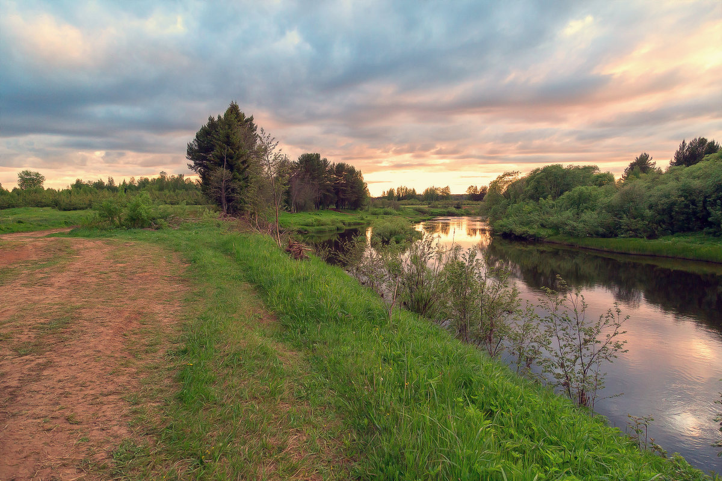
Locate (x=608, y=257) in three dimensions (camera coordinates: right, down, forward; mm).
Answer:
(21630, 1446, 26391)

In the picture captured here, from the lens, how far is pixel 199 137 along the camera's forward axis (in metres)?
32.0

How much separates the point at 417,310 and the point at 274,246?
6184 millimetres

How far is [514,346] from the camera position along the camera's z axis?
774 cm

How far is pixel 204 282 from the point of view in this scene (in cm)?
717

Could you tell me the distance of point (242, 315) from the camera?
17.9 ft

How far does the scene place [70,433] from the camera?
2.42 metres

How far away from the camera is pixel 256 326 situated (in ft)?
16.9

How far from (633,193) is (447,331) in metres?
34.8

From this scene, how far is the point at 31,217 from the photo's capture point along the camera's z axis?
20.0m

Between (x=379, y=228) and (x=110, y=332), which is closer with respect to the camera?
(x=110, y=332)

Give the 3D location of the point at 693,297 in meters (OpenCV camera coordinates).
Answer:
(16.59, 2.84, 15.08)

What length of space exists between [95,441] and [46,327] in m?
2.77

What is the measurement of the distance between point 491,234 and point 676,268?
2423 cm

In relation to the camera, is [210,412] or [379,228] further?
[379,228]

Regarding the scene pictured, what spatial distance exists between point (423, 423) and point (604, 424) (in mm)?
4957

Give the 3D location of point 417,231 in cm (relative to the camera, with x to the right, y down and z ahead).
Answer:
(606, -101, 3256)

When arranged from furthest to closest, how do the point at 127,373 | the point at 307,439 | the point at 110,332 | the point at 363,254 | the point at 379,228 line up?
the point at 379,228 → the point at 363,254 → the point at 110,332 → the point at 127,373 → the point at 307,439

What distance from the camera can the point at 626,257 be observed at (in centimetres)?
2616

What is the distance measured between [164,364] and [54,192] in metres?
46.8

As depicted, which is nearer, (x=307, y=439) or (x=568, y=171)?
(x=307, y=439)

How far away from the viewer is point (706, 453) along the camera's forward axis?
568cm

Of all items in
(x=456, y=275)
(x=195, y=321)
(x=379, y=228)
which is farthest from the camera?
(x=379, y=228)
